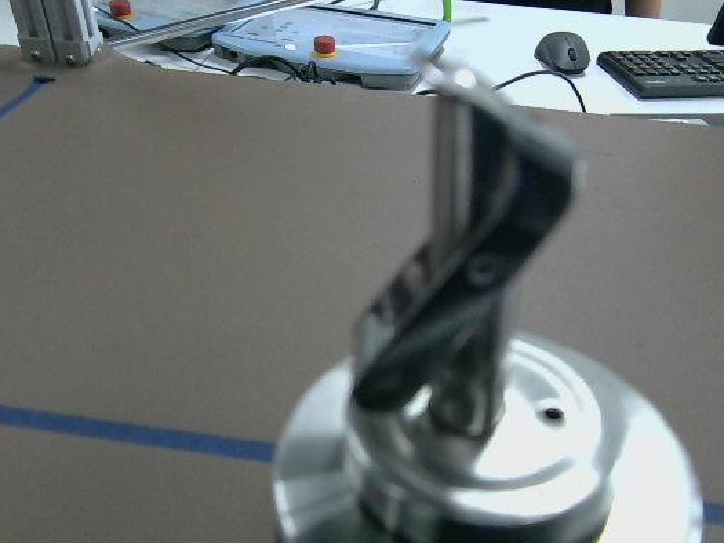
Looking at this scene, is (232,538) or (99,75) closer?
(232,538)

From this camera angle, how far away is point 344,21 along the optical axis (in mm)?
972

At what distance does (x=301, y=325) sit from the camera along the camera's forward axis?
347mm

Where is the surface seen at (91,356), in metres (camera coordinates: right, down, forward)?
(-0.135, 0.043, 0.325)

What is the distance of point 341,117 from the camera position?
550mm

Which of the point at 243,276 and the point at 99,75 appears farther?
the point at 99,75

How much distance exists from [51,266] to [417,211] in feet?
0.754

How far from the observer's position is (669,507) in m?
0.173

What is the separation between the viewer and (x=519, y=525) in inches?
5.91

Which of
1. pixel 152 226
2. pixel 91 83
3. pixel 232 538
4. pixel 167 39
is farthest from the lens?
pixel 167 39

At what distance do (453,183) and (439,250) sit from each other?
1.6 cm

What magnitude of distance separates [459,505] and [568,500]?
0.087ft

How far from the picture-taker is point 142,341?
1.099 ft

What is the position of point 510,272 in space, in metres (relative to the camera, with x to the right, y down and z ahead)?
(0.033, 0.000, 0.139)

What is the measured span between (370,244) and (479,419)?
25.3cm

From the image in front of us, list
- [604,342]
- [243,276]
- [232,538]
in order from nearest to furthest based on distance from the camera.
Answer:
[232,538], [604,342], [243,276]

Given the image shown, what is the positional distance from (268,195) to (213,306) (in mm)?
118

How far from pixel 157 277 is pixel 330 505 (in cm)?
23.6

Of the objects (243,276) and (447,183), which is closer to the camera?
(447,183)

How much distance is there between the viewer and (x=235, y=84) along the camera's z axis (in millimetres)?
596

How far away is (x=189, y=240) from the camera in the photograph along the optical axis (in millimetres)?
404

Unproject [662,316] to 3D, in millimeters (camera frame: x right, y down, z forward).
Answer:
(174, 26, 361)

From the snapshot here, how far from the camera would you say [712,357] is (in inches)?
13.22
